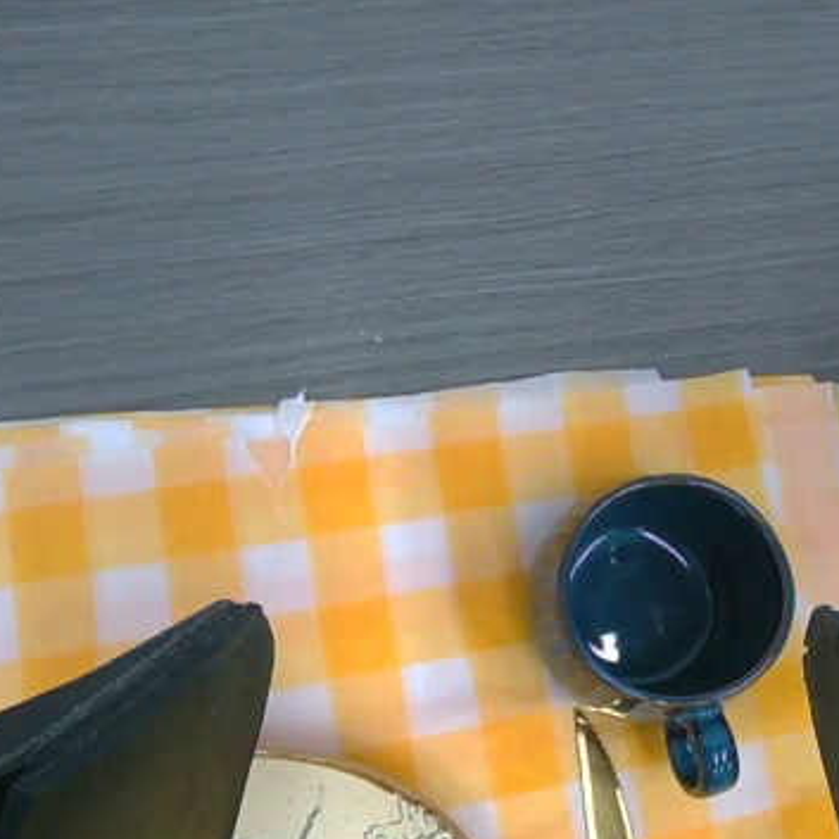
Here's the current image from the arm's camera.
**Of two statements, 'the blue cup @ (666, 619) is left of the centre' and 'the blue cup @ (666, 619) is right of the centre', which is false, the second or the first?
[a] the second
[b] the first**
b

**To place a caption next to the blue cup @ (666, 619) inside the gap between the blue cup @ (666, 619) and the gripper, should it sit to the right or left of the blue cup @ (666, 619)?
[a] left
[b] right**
a

